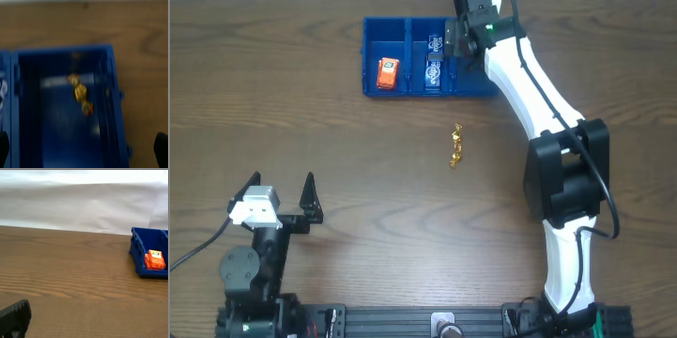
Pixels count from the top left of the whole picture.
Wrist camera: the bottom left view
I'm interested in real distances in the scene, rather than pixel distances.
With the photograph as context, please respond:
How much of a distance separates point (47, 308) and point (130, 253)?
0.311 metres

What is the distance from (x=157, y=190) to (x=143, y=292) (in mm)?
378

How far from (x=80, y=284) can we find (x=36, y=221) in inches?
14.76

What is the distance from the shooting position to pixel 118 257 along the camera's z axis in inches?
18.34

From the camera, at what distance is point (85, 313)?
0.289m

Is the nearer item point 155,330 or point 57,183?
point 155,330

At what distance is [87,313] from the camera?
0.956 feet

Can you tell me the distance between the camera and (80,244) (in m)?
0.528

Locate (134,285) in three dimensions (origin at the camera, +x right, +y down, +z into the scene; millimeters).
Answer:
(123, 77, 358)

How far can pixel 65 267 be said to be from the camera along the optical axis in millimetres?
414

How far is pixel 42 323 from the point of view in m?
0.273

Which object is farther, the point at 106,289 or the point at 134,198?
the point at 134,198

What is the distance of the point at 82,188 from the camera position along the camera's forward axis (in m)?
0.537

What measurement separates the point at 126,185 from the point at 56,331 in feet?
1.599

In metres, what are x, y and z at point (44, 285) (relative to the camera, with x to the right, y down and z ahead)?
(-0.088, 0.072, 0.356)

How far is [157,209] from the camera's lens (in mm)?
541

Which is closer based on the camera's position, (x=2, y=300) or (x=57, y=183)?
(x=2, y=300)
